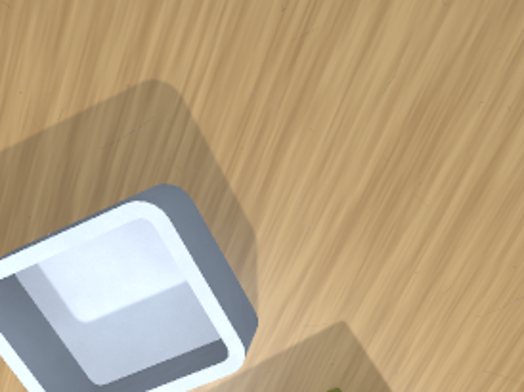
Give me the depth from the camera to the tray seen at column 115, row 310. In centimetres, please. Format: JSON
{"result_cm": 29.6}
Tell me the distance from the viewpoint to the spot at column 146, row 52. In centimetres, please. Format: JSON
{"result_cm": 26.1}
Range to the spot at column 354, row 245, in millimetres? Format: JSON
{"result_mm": 264}
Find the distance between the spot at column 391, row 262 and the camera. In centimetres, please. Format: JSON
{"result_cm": 26.3}
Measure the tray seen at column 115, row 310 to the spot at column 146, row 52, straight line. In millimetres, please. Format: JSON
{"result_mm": 131}
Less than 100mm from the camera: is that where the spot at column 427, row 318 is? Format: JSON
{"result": false}
